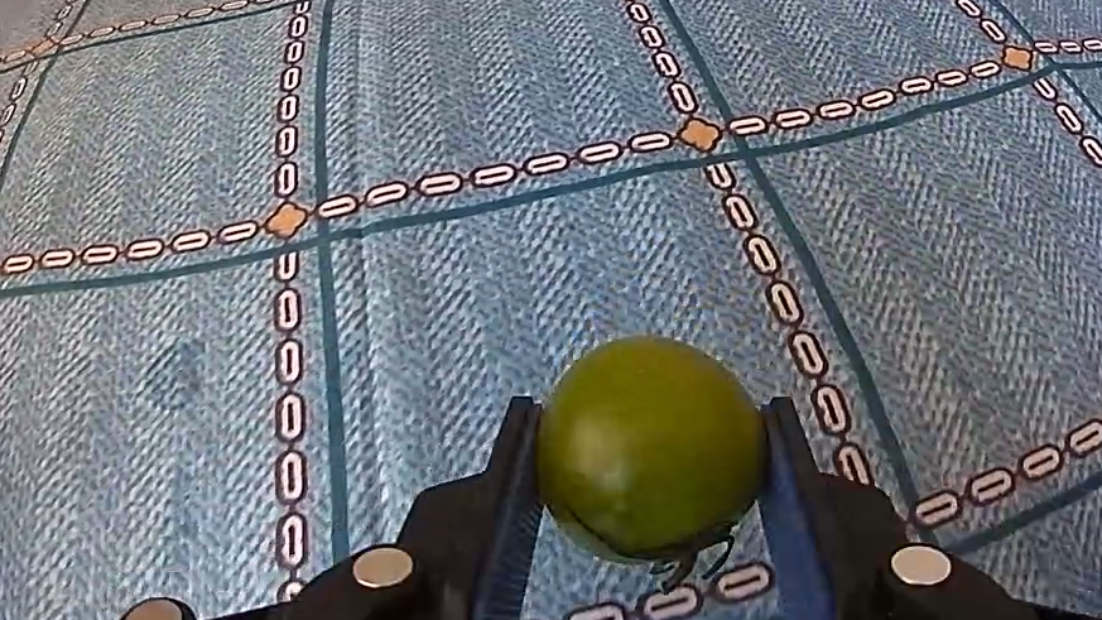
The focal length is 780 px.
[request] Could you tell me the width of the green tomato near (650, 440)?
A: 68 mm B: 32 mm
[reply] B
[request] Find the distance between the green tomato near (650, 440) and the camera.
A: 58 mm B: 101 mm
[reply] B
